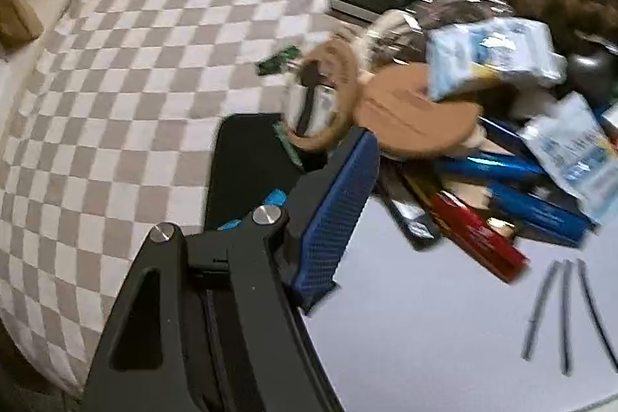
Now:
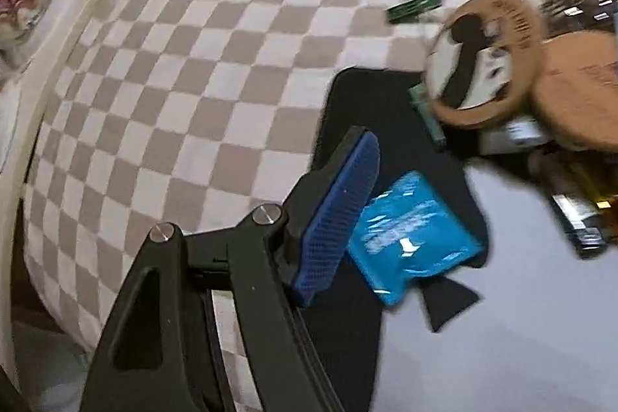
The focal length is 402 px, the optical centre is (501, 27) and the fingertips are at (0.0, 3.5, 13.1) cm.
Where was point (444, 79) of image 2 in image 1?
[295, 115]
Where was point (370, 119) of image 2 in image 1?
[248, 153]
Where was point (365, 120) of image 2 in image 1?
[244, 154]
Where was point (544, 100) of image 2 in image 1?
[363, 123]
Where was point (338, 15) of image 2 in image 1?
[220, 72]
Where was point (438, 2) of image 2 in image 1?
[297, 53]
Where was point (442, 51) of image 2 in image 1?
[292, 93]
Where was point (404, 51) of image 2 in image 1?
[271, 97]
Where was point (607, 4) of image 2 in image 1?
[421, 37]
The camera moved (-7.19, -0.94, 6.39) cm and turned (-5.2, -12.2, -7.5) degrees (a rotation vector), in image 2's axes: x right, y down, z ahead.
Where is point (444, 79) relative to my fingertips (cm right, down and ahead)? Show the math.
Same point in image 1: (295, 115)
Lens distortion: too large to triangulate
Estimated depth ~ 27.1 cm
Right of the camera = (x - centre x) * depth / focal length = (444 - 501) * 27.1 / 402 = -3.8 cm
Down from the camera = (y - centre y) * depth / focal length = (79 - 27) * 27.1 / 402 = 3.5 cm
Offset = (right, down, depth) - fingertips = (-3.8, 3.5, 27.1) - (0.0, 3.5, 13.1) = (-3.8, 0.0, 14.0) cm
Between the fingers? no
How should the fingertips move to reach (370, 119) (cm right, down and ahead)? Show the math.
Same point in image 1: (248, 153)
Lens distortion: too large to triangulate
Estimated depth ~ 27.2 cm
Right of the camera ~ -9.4 cm
Down from the camera ~ 6.6 cm
Offset = (right, down, depth) - fingertips = (-9.4, 6.6, 27.2) - (0.0, 3.5, 13.1) = (-9.4, 3.1, 14.1) cm
Between the fingers? no
